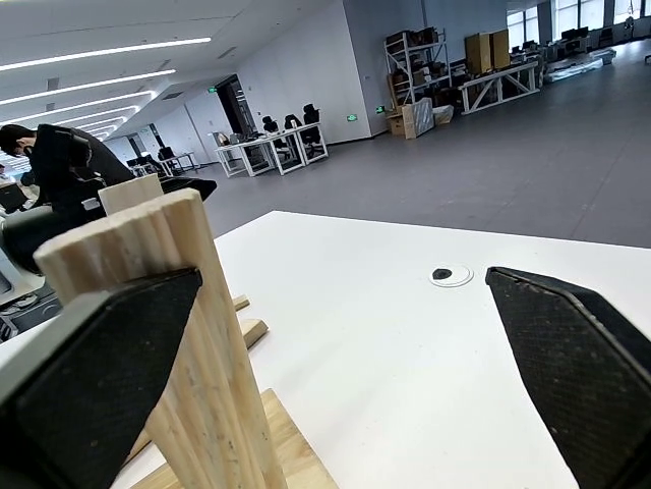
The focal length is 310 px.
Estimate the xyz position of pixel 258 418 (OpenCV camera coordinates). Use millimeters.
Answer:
(-35, 70, 136)

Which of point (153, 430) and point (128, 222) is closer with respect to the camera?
point (128, 222)

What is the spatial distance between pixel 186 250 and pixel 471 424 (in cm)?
25.9

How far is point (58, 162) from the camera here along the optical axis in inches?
9.13

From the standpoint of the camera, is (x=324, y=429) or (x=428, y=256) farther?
(x=428, y=256)

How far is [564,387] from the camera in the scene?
66mm

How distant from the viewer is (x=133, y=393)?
67 mm

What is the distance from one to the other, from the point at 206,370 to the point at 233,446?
0.040m

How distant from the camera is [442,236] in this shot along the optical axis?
1.788ft

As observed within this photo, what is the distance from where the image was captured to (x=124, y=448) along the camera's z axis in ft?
0.209

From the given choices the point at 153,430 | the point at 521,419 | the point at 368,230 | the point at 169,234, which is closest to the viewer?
the point at 169,234

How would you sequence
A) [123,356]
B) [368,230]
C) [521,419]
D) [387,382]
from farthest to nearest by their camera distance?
[368,230] > [387,382] > [521,419] > [123,356]

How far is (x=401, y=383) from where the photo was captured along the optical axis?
0.303m

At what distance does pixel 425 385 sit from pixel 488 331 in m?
0.096

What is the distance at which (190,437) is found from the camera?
4.60 inches

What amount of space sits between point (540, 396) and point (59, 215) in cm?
31.6

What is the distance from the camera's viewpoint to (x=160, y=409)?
109mm

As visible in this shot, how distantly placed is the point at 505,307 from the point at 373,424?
9.00 inches

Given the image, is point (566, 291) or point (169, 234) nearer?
point (566, 291)

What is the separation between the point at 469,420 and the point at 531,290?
0.227 m

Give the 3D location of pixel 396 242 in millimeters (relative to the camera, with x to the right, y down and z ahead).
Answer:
(107, -30, 572)

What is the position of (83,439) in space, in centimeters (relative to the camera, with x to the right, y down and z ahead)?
(-4.5, 3.2, 5.4)

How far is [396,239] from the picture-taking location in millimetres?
585
